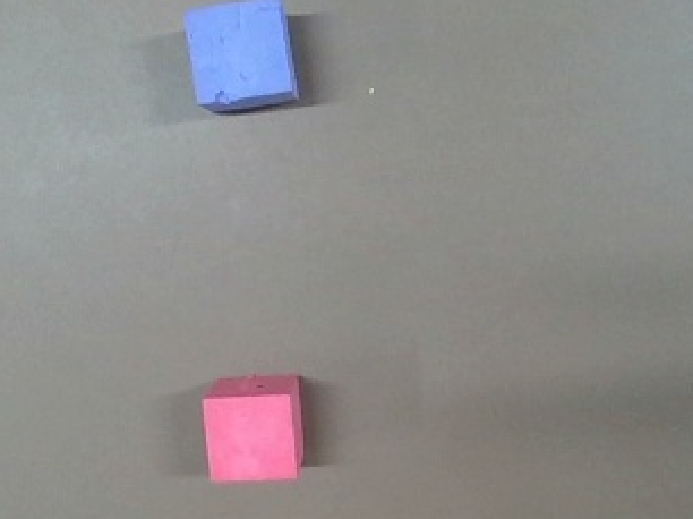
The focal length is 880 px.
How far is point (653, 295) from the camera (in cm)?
61.4
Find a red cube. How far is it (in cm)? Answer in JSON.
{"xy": [254, 431], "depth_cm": 58.4}
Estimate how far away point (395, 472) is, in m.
0.645
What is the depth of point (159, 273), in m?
0.631
